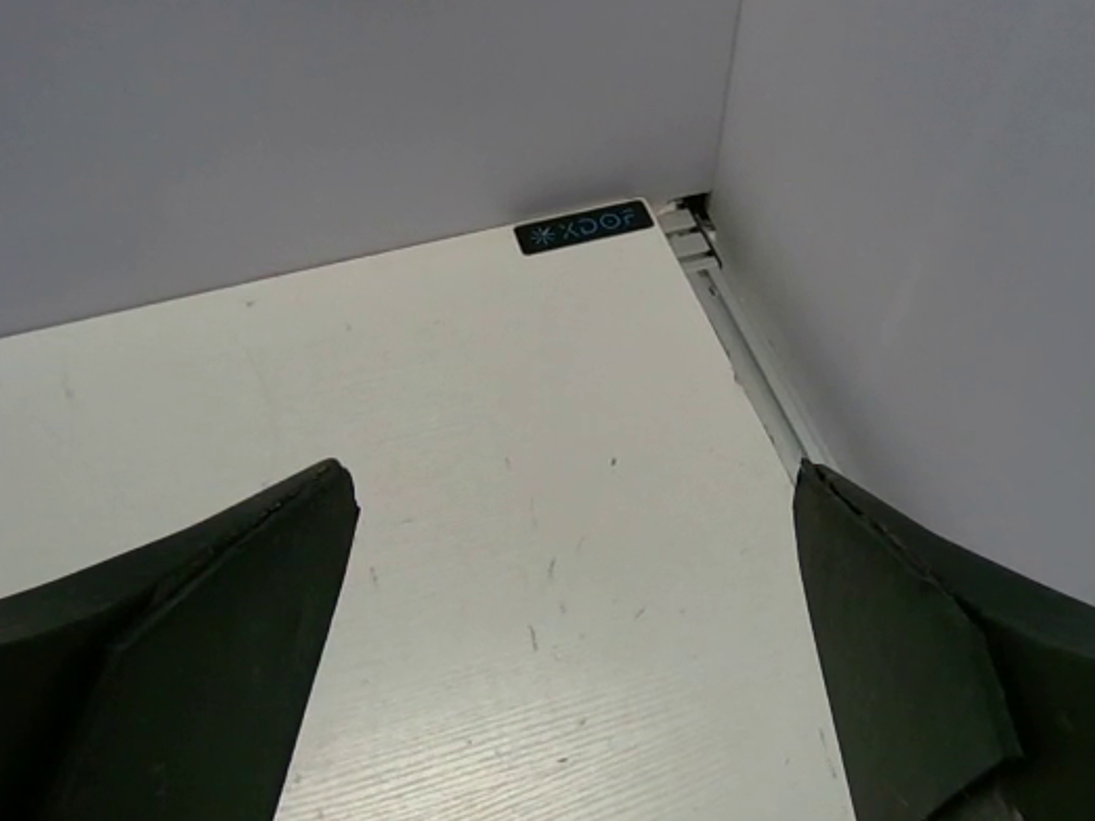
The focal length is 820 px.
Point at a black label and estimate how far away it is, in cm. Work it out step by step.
Location: (628, 217)
Opposite edges: (519, 241), (646, 213)
Apparent size = √((646 - 519)² + (241 - 213)²) = 130 px
True size ≈ 10.6 cm
Distance = focal length × true size / apparent size = 820 × 10.6 / 130 = 66.9 cm
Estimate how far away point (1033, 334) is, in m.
0.383
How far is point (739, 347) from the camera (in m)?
0.616
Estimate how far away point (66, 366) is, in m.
0.574
